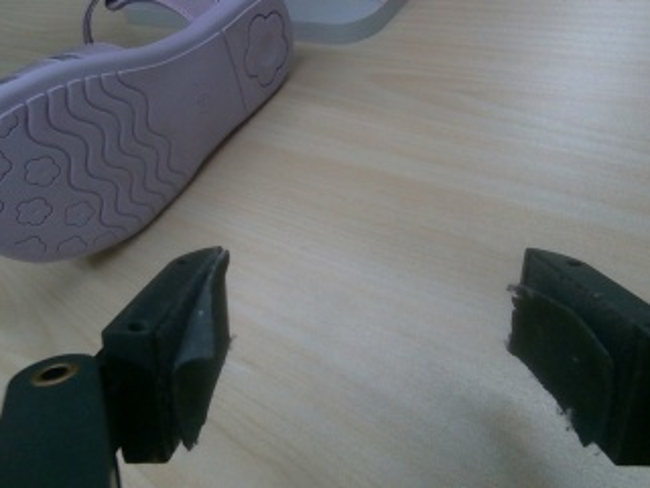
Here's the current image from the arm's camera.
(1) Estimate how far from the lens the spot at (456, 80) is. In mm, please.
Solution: It's about 217 millimeters away.
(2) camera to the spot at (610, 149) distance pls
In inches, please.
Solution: I'd estimate 6.6 inches.
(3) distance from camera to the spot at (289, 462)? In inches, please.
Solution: Looks like 4.9 inches.
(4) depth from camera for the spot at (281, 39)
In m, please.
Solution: Around 0.228 meters.
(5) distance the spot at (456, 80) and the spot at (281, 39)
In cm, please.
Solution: 9.1 centimeters
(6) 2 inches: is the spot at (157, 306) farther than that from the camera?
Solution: yes
